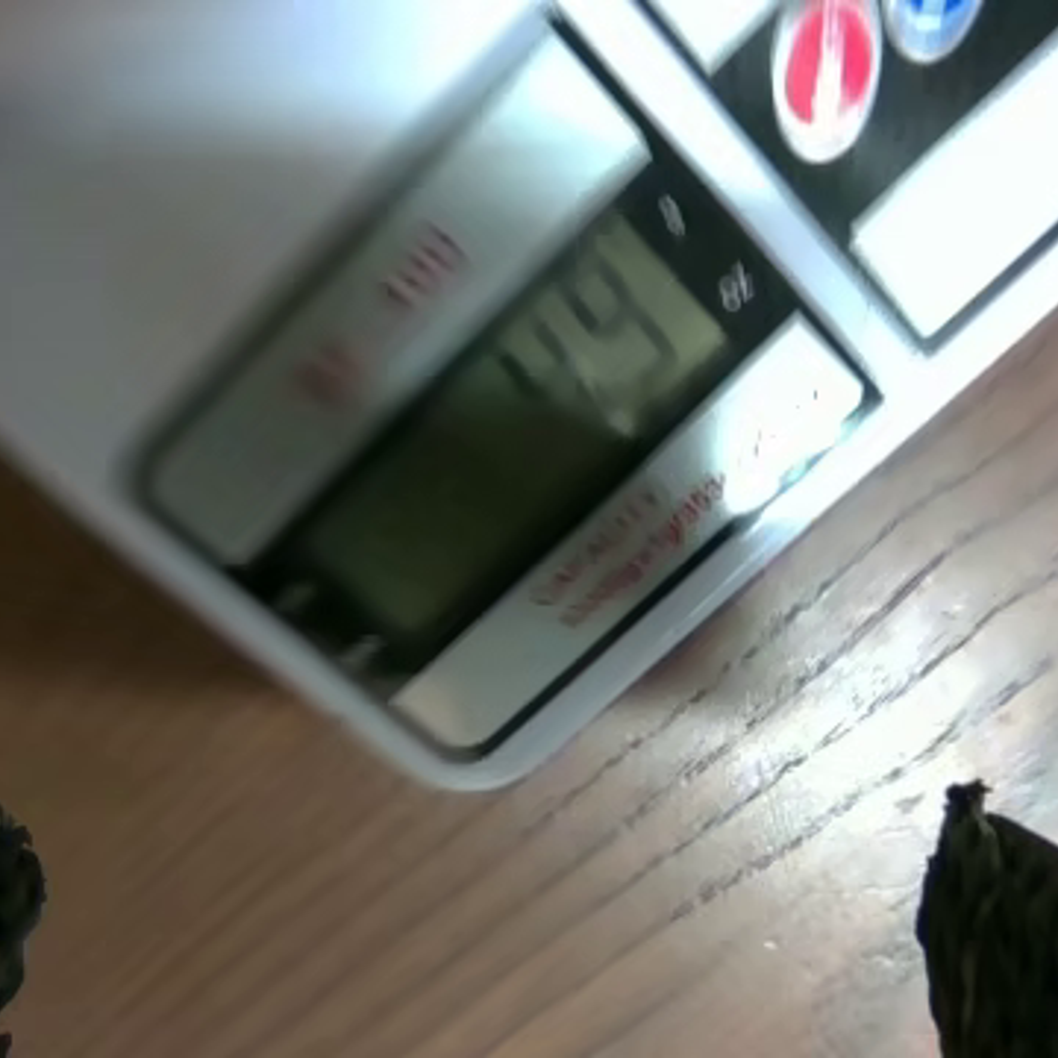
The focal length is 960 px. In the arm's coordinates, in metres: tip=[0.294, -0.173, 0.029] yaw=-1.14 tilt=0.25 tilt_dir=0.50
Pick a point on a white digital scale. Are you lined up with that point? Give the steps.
White digital scale: pixel (445, 304)
Going straight down, the gripper lands at: (484, 756)
Gap right in the picture ≈ -0.005 m
Gap up in the picture ≈ 0.055 m
Picture right, in the arm's axes = (cos(yaw), sin(yaw)) = (cos(-1.14), sin(-1.14)) = (0.418, -0.909)
Picture up, in the arm's axes = (-sin(yaw), cos(yaw)) = (0.909, 0.418)
Move = gap right · picture right + gap up · picture up = -0.005 · (0.418, -0.909) + 0.055 · (0.909, 0.418) = (0.048, 0.028) m
Target = tip + move = (0.294, -0.173) + (0.048, 0.028) = (0.342, -0.145) m
Length of the move = √(0.048² + 0.028²) = 0.056 m
Lined up (within 0.02 m)? 0.056 ≥ 0.02, so no
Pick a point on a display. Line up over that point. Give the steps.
Display: pixel (571, 386)
Going straight down, the gripper lands at: (484, 756)
Gap right in the picture ≈ 0.009 m
Gap up in the picture ≈ 0.046 m
Picture right, in the arm's axes = (cos(yaw), sin(yaw)) = (cos(-1.14), sin(-1.14)) = (0.418, -0.909)
Picture up, in the arm's axes = (-sin(yaw), cos(yaw)) = (0.909, 0.418)
Move = gap right · picture right + gap up · picture up = 0.009 · (0.418, -0.909) + 0.046 · (0.909, 0.418) = (0.046, 0.011) m
Target = tip + move = (0.294, -0.173) + (0.046, 0.011) = (0.340, -0.162) m
Length of the move = √(0.046² + 0.011²) = 0.047 m
Already lined up (within 0.02 m)? 0.047 ≥ 0.02, so no
